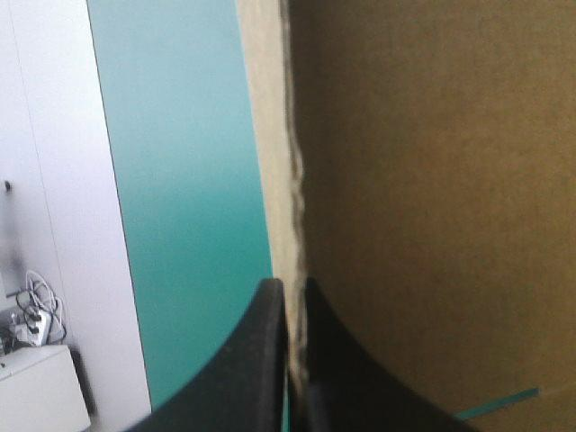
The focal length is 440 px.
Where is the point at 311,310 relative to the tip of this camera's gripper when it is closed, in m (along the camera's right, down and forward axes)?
(0.004, -0.006, -0.024)

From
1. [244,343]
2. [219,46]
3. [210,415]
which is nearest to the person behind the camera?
[210,415]

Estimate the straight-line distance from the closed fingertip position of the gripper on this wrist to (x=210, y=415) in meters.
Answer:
0.059

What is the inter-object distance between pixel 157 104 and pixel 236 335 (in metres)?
0.330

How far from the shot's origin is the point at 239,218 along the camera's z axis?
1.168ft

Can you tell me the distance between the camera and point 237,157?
0.344 metres

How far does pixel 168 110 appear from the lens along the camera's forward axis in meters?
0.377

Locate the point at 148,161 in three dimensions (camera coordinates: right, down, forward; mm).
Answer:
(-123, -29, 404)

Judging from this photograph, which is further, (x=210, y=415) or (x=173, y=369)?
(x=173, y=369)

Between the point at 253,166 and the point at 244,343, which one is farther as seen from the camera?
the point at 253,166

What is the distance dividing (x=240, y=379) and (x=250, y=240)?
0.282 metres

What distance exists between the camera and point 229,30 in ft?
1.078

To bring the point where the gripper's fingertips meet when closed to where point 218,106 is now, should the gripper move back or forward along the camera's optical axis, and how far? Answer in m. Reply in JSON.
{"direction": "forward", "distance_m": 0.226}

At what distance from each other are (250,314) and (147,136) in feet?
1.097

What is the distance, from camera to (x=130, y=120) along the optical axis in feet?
1.338

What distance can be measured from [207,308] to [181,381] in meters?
0.096

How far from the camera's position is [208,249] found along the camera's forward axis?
382 mm

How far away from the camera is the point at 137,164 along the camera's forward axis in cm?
41.4

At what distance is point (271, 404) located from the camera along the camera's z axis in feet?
0.216

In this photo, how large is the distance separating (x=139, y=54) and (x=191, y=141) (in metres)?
0.092

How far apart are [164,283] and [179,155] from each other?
0.128 m

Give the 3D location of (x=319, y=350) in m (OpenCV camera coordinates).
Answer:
(0.006, 0.029, 0.081)

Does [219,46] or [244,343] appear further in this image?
[219,46]

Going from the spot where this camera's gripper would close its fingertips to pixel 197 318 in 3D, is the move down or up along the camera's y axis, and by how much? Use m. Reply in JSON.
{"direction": "down", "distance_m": 0.082}

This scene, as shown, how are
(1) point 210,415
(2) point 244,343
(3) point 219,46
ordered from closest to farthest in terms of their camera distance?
1. (1) point 210,415
2. (2) point 244,343
3. (3) point 219,46

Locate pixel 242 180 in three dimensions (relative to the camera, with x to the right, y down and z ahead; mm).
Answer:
(-32, -10, 346)

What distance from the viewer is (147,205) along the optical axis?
1.364 feet
